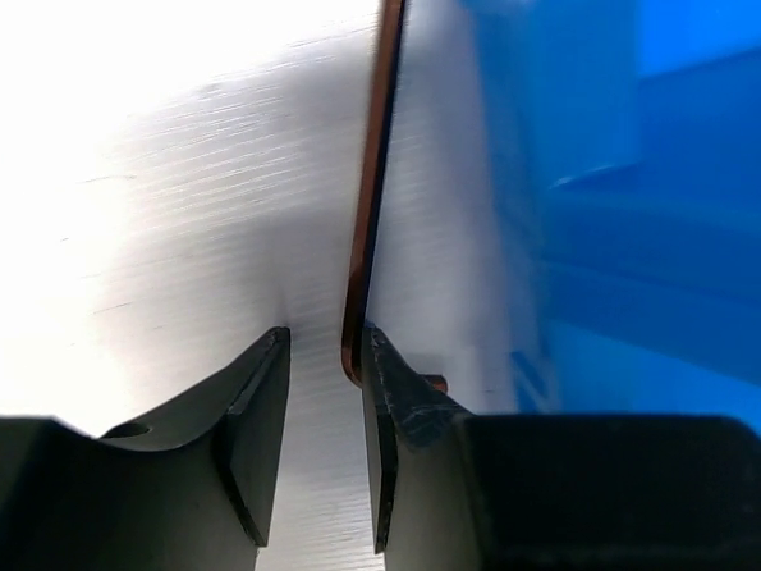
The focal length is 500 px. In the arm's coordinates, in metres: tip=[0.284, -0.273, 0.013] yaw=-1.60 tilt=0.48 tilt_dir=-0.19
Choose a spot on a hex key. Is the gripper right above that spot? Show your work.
Hex key: pixel (372, 200)
Going straight down, the gripper lands at: (323, 335)
Error right in the image ≈ 0.014 m
Error up in the image ≈ 0.041 m
Image right, in the arm's axes = (cos(yaw), sin(yaw)) = (cos(-1.60), sin(-1.60)) = (-0.029, -1.000)
Image up, in the arm's axes = (-sin(yaw), cos(yaw)) = (1.000, -0.029)
Move = error right * image right + error up * image up = 0.014 * (-0.029, -1.000) + 0.041 * (1.000, -0.029) = (0.041, -0.015) m
Target = tip + move = (0.284, -0.273) + (0.041, -0.015) = (0.325, -0.288) m
Distance to move = sqrt(0.041^2 + (-0.015)^2) = 0.044 m
Lined up (within 0.02 m)? 0.044 >= 0.02, so no
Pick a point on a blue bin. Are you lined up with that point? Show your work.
Blue bin: pixel (608, 227)
Going straight down, the gripper lands at: (323, 335)
Error right in the image ≈ 0.040 m
Error up in the image ≈ 0.053 m
Image right, in the arm's axes = (cos(yaw), sin(yaw)) = (cos(-1.60), sin(-1.60)) = (-0.029, -1.000)
Image up, in the arm's axes = (-sin(yaw), cos(yaw)) = (1.000, -0.029)
Move = error right * image right + error up * image up = 0.040 * (-0.029, -1.000) + 0.053 * (1.000, -0.029) = (0.052, -0.042) m
Target = tip + move = (0.284, -0.273) + (0.052, -0.042) = (0.336, -0.315) m
Distance to move = sqrt(0.052^2 + (-0.042)^2) = 0.067 m
Lined up (within 0.02 m)? 0.067 >= 0.02, so no
